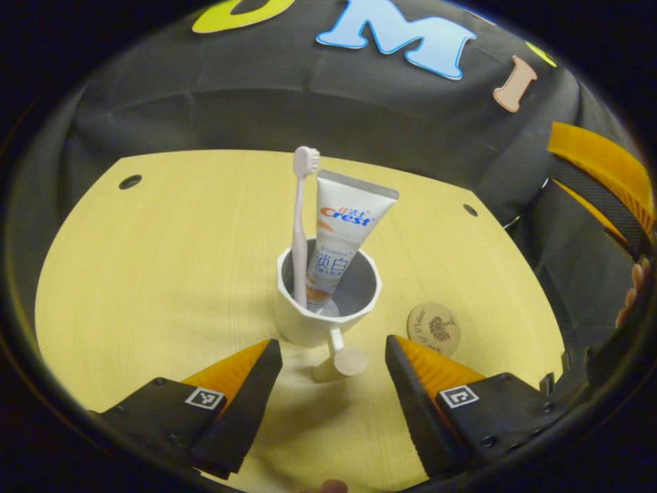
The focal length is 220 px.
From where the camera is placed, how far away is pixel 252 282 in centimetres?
25.4

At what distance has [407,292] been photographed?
0.991 ft

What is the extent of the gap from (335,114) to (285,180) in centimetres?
26.4

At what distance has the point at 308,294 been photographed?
19.4cm

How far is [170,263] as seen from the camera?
9.25 inches

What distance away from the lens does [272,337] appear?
215mm

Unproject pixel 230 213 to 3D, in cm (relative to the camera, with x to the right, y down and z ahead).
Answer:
(-15.6, -6.0, 32.0)

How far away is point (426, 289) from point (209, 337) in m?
0.313

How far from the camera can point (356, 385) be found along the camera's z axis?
19.6cm

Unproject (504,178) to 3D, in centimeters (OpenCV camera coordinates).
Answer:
(70.5, -31.8, 62.1)

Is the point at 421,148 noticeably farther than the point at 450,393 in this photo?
Yes

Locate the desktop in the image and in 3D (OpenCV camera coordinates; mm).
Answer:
(170, 274), at (-205, 40, 226)

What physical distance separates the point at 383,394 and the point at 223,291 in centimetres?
23.6

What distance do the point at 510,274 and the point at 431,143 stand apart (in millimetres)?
480

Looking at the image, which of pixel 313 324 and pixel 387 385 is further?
pixel 387 385

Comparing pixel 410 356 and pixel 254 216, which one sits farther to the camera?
pixel 254 216

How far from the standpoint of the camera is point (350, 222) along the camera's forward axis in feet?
0.440

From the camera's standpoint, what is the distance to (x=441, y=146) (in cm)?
54.4
